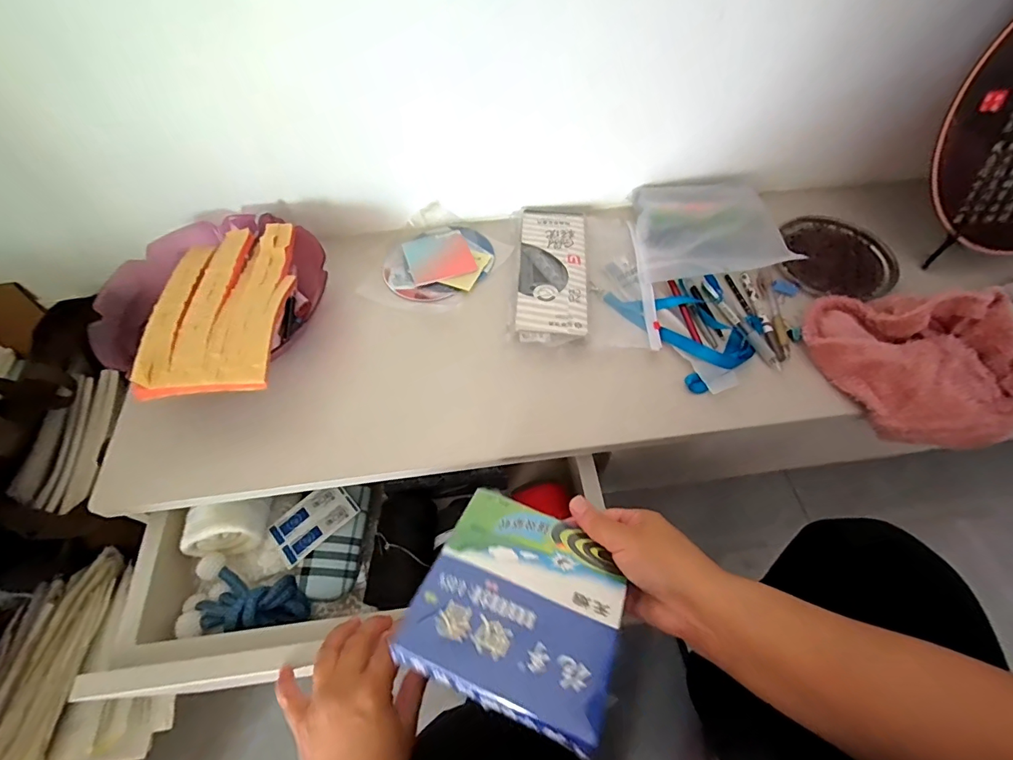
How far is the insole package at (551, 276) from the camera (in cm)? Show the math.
Edges: (550, 212), (550, 341)
True span ≈ 15.8 cm
Span in the image = 341 − 212 = 129 px
Focal length ≈ 460 px
Depth = focal length × true span / span in the image = 460 × 15.8 / 129 = 56.3 cm
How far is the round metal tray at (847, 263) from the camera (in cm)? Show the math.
Edges: (781, 265), (900, 274)
True span ≈ 15.3 cm
Span in the image = √((900 − 781)² + (274 − 265)²) = 119 px
Depth = focal length × true span / span in the image = 460 × 15.3 / 119 = 59.1 cm
